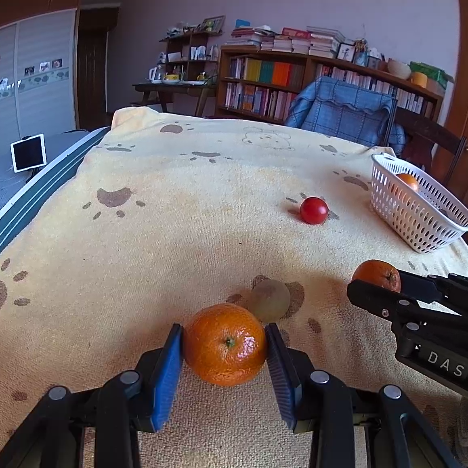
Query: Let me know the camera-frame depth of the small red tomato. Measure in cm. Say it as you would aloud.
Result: twenty-four centimetres
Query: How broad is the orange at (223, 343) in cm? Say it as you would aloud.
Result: four centimetres
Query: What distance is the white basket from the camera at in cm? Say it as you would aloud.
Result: twenty centimetres
